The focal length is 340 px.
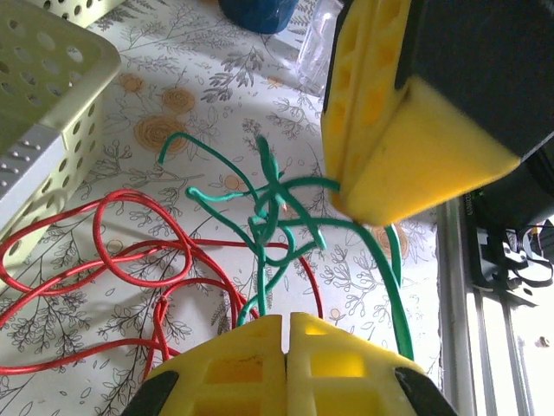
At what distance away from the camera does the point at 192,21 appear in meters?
0.34

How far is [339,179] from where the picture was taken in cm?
9.4

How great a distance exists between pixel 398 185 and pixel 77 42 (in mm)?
177

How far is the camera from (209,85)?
302mm

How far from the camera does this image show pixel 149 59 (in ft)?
0.96

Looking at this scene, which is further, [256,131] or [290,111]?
[290,111]

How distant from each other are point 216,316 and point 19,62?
0.18m

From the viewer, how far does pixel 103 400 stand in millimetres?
164

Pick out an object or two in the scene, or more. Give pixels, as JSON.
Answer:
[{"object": "green cable", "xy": [277, 208]}]

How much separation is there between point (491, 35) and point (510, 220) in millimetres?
308

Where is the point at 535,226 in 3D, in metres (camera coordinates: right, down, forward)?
(0.249, 0.018, 0.325)

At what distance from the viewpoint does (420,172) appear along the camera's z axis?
0.261 feet

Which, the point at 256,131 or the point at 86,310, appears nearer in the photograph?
the point at 86,310

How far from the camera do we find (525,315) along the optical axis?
297 millimetres

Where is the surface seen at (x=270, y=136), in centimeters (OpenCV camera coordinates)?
(-0.8, -6.3, 29.7)

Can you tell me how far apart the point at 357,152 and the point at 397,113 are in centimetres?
1.7

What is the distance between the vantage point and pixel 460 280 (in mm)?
292

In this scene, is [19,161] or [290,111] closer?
[19,161]
